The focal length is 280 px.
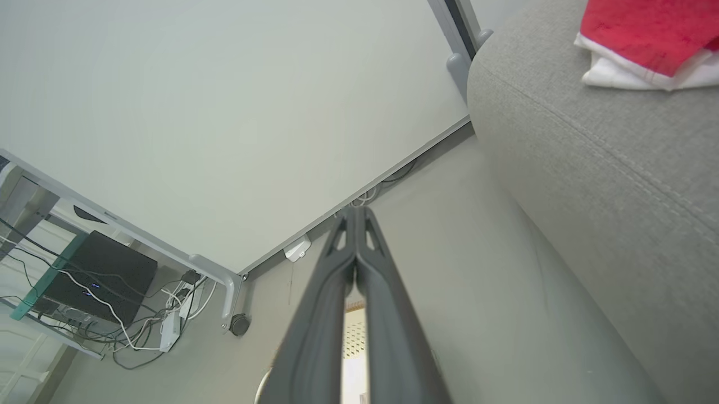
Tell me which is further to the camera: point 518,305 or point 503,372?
point 518,305

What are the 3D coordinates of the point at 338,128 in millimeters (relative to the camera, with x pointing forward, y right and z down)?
(687, -48, -177)

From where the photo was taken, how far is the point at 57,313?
1.33 m

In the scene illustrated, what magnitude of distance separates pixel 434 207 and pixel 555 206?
0.45 meters

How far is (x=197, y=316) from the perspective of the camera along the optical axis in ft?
3.71

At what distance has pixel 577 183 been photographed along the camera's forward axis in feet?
0.69

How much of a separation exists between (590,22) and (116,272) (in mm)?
2179

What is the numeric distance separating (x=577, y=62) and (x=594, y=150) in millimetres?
90

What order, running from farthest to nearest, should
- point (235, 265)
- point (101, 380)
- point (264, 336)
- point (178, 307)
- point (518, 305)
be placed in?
point (101, 380) → point (178, 307) → point (235, 265) → point (264, 336) → point (518, 305)

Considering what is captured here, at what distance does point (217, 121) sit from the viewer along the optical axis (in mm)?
631

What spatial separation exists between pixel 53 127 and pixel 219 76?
0.41 metres

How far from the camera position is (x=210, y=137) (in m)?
0.65

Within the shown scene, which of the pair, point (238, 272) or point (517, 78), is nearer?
point (517, 78)

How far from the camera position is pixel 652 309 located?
0.556 feet

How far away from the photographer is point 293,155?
2.343 ft

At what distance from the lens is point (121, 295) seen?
58.97 inches

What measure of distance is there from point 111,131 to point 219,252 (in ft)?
1.46

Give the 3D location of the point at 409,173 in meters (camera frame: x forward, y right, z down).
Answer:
(0.847, 0.161, -0.080)

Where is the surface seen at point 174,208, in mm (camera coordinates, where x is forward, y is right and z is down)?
(759, -510, 25)

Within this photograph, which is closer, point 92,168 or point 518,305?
point 518,305

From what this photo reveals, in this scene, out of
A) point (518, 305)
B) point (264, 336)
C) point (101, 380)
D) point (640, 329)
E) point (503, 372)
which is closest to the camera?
point (640, 329)

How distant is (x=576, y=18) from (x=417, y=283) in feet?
1.66

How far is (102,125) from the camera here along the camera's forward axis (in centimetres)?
59.8
